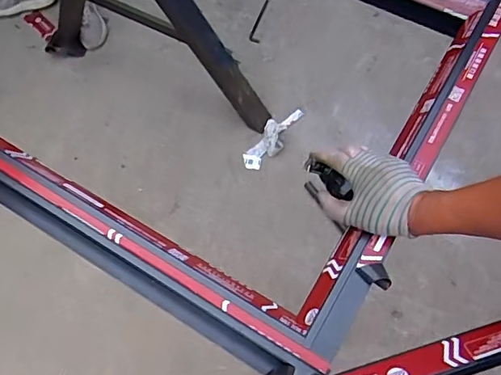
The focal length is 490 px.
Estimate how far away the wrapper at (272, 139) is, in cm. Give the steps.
Edge pixels: (297, 109), (252, 169)
True size ≈ 26.2 cm
Apparent size = √((297 - 252)² + (169 - 109)²) = 75 px
Depth = focal length · true size / apparent size = 490 · 26.2 / 75 = 171.2 cm
